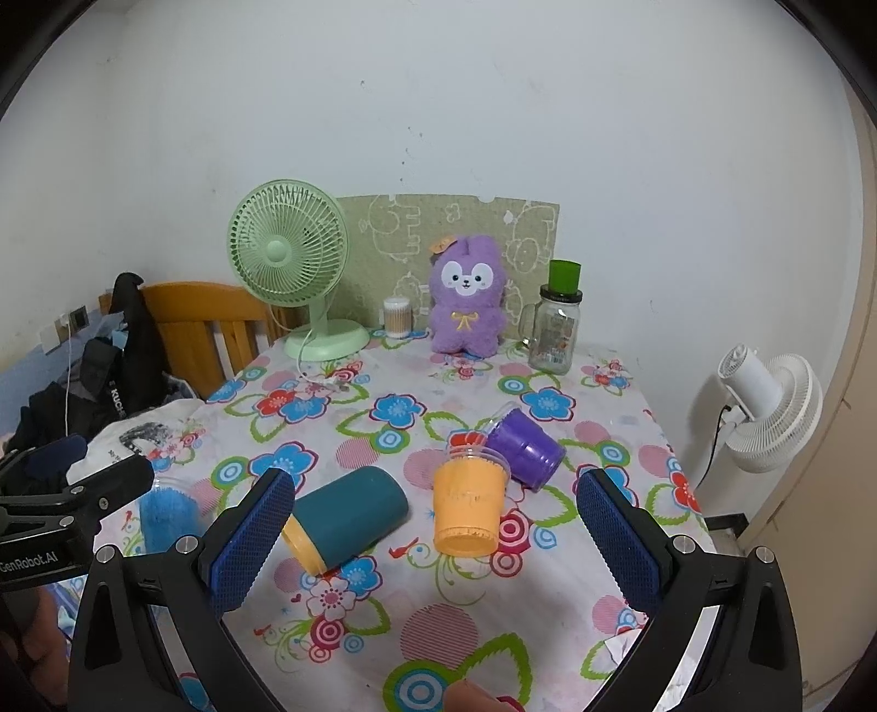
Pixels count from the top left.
Seen from the reverse side of a transparent slide of this photo, which side of the green lid is the green desk fan on: left or right? -> right
Which half of the picture would contain the green desk fan, right or left, after a flip that keeps the left and right edges where they are? -> left
